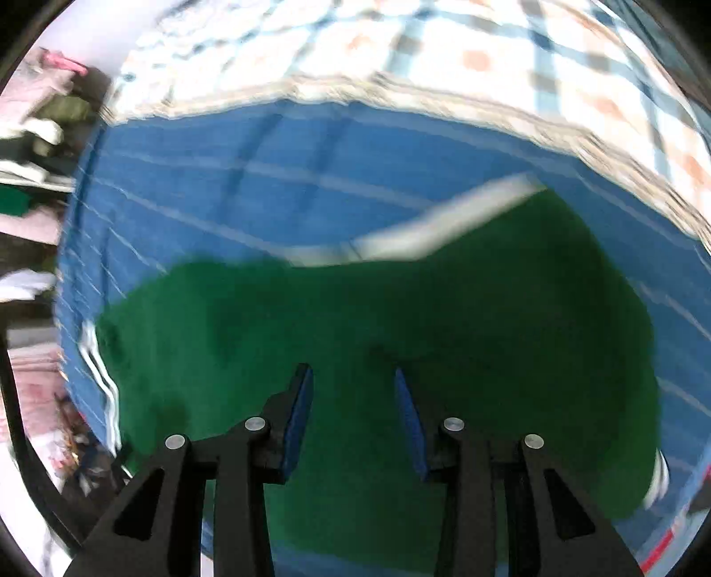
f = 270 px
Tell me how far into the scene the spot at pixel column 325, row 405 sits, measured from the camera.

The camera is 139 mm from the spot at pixel column 325, row 405.

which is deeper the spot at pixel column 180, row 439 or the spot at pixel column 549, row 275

The spot at pixel column 549, row 275 is farther.

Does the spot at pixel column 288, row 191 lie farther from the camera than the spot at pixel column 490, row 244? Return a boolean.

true

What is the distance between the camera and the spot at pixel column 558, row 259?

Roughly 129 mm.

